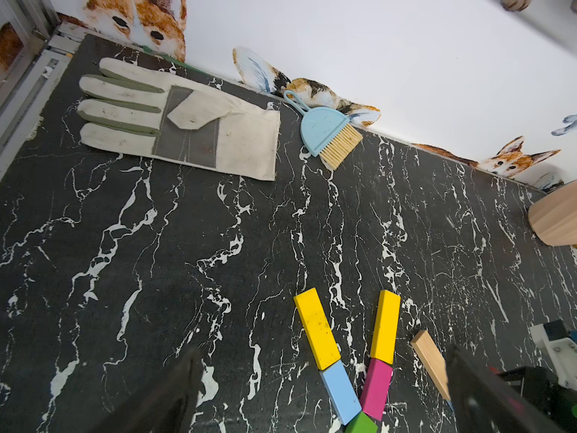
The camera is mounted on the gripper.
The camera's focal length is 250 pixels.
Input: What 3D move, in the hand's own frame, puts the fingertips on the light blue block seen at [342, 395]?
1) right: 0.020 m, then down: 0.227 m, then forward: 0.115 m
2) right: 0.020 m, then up: 0.227 m, then forward: 0.115 m
Output: 1
Input: Would the jaws have to travel up or down in the wrist-cam image to be aimed directly at the work glove seen at [156, 115]?
1) up
2) down
Output: 1
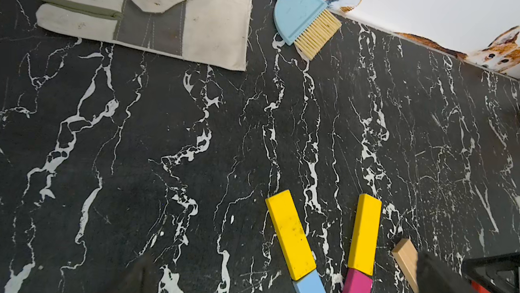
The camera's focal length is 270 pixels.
Input: What 3D move, in the hand's own frame, puts the fingertips on the blue hand brush seen at [308, 24]?
1) right: 0.034 m, then up: 0.014 m, then forward: 0.394 m
2) left: 0.034 m, then up: 0.014 m, then forward: 0.394 m
Output: 1
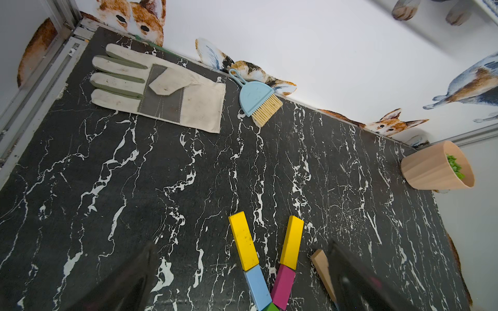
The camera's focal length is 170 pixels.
Input: What 3D move, in the hand's own frame, puts the fingertips on the light blue block seen at [258, 288]?
1) right: 0.026 m, then up: 0.244 m, then forward: 0.105 m
2) right: 0.026 m, then down: 0.244 m, then forward: 0.105 m
3) left: 0.026 m, then up: 0.244 m, then forward: 0.105 m
4) left: 0.026 m, then down: 0.244 m, then forward: 0.105 m
Output: 2
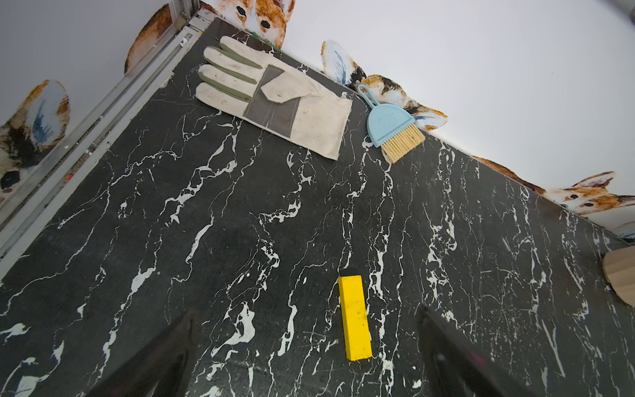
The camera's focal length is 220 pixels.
Input: What 3D move, in the hand's own frame, puts the fingertips on the glove seen at [252, 86]?
1) right: 0.095 m, then down: 0.071 m, then forward: 0.337 m
2) left: 0.095 m, then down: 0.071 m, then forward: 0.337 m
3) right: 0.095 m, then up: 0.071 m, then forward: 0.337 m
4) left: 0.095 m, then up: 0.071 m, then forward: 0.337 m
Output: 4
